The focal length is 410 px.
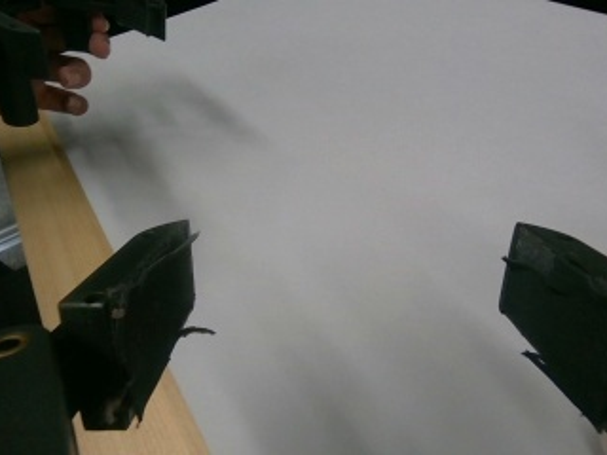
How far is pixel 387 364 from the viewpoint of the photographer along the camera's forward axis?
19.4cm

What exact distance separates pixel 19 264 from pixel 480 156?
1.241 meters

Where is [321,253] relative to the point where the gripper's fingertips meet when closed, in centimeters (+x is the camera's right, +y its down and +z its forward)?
(0.1, 0.9, 13.2)

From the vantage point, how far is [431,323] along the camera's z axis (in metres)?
0.206

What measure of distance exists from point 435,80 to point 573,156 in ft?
0.442

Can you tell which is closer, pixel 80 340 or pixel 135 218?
pixel 80 340

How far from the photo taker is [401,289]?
22.1 centimetres

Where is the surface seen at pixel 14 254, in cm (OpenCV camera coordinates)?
(-81.3, 7.7, 115.7)

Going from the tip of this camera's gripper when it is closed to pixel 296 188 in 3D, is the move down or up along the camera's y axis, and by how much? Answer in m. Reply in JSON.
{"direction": "up", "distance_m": 0.033}

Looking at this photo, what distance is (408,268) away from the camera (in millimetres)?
230

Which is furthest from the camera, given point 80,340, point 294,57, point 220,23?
point 220,23

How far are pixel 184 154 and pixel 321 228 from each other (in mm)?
140

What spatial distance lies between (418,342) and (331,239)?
0.264 ft

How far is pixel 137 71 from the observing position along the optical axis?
17.38 inches

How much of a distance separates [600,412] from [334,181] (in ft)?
0.750

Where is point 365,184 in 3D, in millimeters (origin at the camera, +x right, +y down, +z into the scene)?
(42, -29, 281)

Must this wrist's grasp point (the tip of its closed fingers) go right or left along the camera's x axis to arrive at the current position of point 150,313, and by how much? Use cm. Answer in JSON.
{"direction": "left", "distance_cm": 3.7}

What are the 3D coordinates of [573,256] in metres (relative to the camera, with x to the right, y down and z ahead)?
(0.051, 0.006, 0.077)

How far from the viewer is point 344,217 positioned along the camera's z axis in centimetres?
26.2

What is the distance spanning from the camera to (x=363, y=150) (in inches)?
12.01

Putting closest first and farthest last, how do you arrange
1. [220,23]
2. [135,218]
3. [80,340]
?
[80,340], [135,218], [220,23]

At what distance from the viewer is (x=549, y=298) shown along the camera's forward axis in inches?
3.19

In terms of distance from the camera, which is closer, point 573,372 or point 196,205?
point 573,372

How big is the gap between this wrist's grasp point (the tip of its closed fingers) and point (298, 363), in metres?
0.107

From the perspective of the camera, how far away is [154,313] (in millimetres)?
75

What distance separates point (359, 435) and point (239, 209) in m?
0.159

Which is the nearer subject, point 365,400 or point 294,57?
point 365,400
